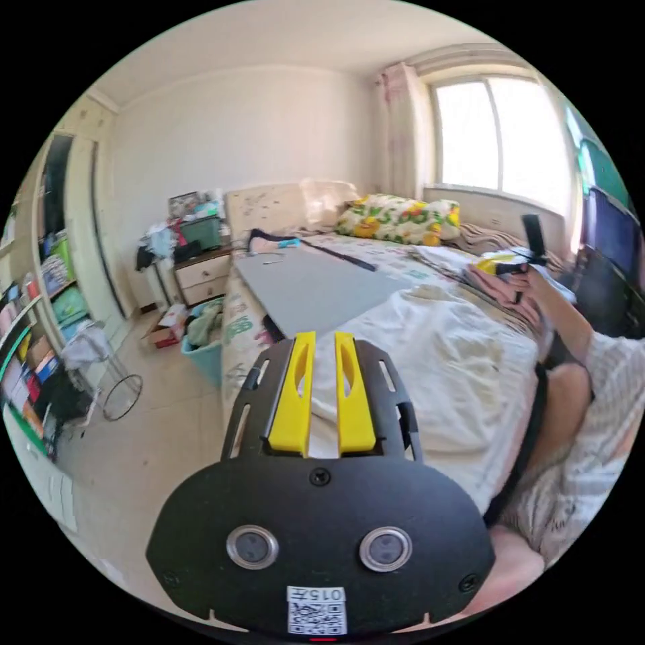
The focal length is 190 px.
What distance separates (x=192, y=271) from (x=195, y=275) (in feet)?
0.174

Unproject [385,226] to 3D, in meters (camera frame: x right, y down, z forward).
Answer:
(0.541, -0.929, 1.502)

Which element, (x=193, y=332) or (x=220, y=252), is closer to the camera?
(x=193, y=332)

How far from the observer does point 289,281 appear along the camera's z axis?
77.8 cm

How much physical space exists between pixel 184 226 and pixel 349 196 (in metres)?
2.157

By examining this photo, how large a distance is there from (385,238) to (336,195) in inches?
52.65

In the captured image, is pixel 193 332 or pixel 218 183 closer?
pixel 193 332

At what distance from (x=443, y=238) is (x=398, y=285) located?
4.159ft

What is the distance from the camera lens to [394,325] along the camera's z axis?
17.12 inches

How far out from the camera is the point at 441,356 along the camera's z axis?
1.143ft

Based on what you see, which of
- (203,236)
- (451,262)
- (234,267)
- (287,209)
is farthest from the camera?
(287,209)

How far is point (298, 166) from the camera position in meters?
1.879

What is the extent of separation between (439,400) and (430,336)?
174 millimetres

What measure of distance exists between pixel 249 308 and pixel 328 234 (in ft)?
5.561

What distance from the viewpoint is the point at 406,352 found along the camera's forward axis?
0.365m

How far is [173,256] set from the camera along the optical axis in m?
1.444

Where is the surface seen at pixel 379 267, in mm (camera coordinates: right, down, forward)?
(268, -301, 874)

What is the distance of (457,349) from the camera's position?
1.176ft

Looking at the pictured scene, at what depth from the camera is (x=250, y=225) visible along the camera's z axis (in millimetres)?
1965

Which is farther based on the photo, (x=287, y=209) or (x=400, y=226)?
(x=287, y=209)

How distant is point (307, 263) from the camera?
99.0 cm

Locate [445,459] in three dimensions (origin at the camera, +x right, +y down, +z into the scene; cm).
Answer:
(16.3, 17.7, 18.8)

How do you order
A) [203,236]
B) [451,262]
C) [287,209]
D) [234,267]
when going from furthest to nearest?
[287,209]
[203,236]
[234,267]
[451,262]
